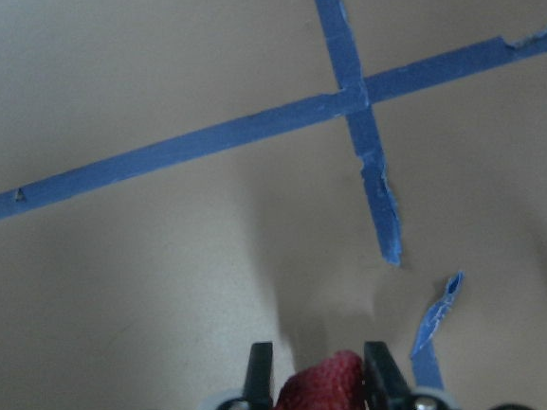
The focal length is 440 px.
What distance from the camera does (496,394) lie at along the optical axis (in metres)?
0.162

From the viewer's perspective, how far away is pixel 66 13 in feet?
0.561

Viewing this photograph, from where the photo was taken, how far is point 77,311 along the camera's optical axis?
0.181 m

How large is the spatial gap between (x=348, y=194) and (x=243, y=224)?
0.041 metres

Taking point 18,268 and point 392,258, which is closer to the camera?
point 392,258

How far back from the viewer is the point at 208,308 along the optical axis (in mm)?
174

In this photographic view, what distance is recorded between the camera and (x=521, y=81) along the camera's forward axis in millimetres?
152

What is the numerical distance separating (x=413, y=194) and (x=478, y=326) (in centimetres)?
5.5

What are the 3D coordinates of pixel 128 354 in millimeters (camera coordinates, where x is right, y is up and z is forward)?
(-59, -61, 180)

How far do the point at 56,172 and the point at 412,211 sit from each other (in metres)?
0.139

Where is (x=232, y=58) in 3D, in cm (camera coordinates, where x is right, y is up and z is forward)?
(-1.5, 5.4, 16.4)

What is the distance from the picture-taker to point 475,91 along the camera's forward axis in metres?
0.154

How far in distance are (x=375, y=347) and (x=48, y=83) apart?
0.159 meters

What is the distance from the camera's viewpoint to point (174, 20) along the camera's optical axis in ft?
0.544

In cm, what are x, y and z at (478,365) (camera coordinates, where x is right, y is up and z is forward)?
(7.7, -6.0, 16.2)

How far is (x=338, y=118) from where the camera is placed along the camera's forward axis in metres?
0.161

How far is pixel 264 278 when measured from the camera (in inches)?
6.67

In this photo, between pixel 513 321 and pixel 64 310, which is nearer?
pixel 513 321

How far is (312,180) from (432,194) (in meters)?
0.044

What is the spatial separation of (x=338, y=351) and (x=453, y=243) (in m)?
0.057
